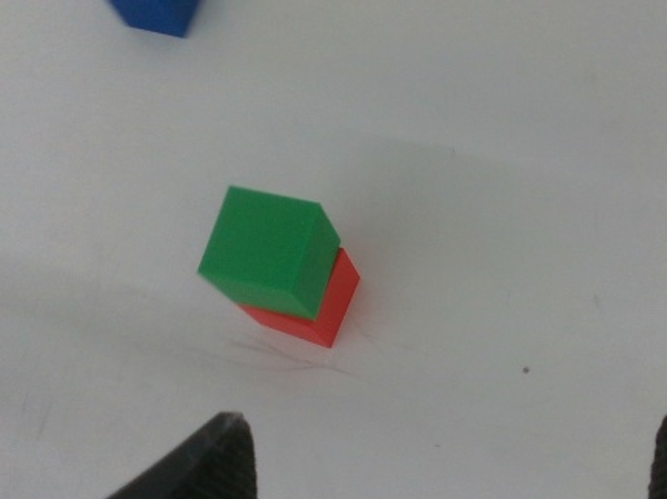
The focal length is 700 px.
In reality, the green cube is seven centimetres wide.
